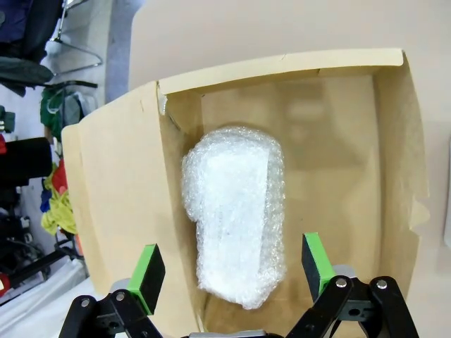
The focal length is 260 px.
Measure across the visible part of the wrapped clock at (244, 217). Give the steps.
True size ≈ 7.5 cm
Edge pixels: (190, 218), (284, 217)
Size in the image = √((284 - 190)² + (218 - 217)²) = 94 px
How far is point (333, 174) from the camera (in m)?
0.237
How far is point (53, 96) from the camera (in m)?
1.190
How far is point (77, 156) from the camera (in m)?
0.276
